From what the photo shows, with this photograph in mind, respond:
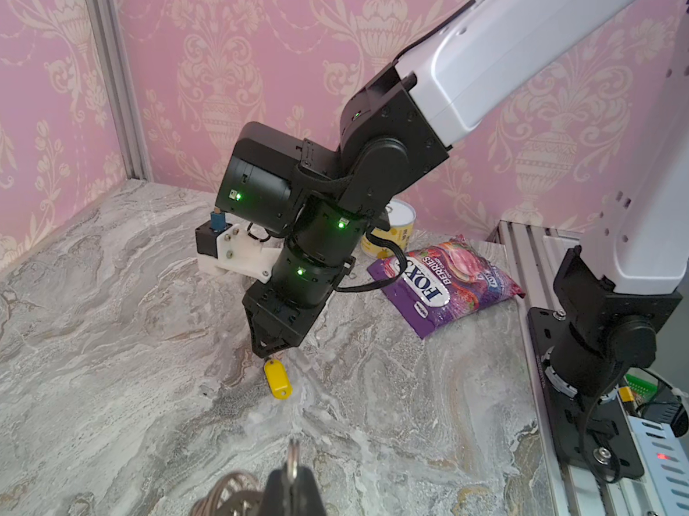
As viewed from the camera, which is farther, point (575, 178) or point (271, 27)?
point (575, 178)

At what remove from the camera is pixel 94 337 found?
1.456 ft

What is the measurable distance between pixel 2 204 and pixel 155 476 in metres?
0.463

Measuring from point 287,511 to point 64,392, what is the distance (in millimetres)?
434

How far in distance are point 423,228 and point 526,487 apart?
464 mm

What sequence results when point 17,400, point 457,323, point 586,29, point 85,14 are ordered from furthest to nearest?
1. point 85,14
2. point 457,323
3. point 17,400
4. point 586,29

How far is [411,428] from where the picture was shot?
15.96 inches

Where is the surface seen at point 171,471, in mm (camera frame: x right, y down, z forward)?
(-160, 185, 340)

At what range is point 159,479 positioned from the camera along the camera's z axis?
334 mm

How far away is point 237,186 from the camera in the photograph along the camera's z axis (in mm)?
289

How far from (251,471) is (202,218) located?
430 millimetres

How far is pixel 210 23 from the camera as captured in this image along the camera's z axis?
632 mm

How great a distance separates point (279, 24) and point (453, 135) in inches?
18.79

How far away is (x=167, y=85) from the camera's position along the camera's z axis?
700 millimetres

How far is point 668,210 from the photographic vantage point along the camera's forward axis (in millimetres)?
324

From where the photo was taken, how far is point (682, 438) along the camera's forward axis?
0.438 m

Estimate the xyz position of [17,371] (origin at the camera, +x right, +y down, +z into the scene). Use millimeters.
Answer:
(-369, 120, 395)

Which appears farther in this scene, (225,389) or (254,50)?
(254,50)

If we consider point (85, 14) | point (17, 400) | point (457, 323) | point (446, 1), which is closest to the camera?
point (17, 400)

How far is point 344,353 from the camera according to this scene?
1.542 feet

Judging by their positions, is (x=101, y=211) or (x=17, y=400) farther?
(x=101, y=211)

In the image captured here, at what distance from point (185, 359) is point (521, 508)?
35.7cm

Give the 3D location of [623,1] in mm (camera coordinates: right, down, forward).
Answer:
(152, -133, 242)
